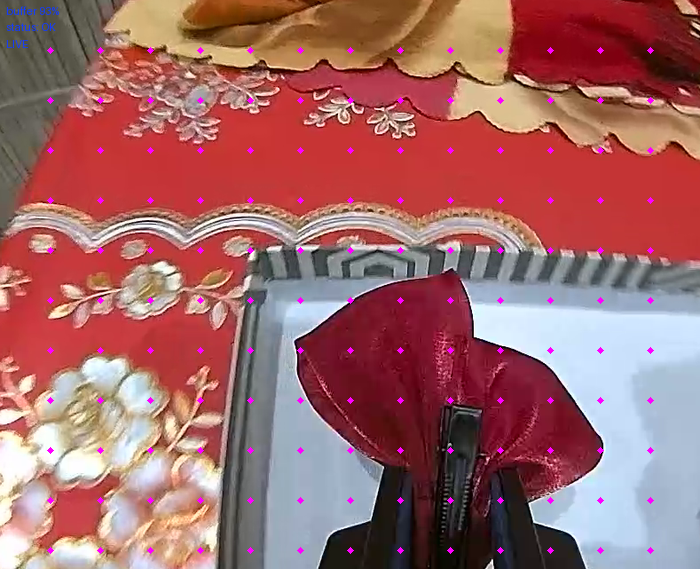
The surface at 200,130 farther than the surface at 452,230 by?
Just about 4.4 cm.
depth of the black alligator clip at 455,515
About 10.3 cm.
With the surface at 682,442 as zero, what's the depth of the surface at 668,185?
The surface at 668,185 sits 7.1 cm further back.
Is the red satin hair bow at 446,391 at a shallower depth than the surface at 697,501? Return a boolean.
True
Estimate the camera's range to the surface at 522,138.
Maybe 26.5 cm.
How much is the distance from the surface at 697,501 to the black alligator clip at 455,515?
~13.1 cm
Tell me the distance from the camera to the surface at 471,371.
I'd estimate 11.9 cm.
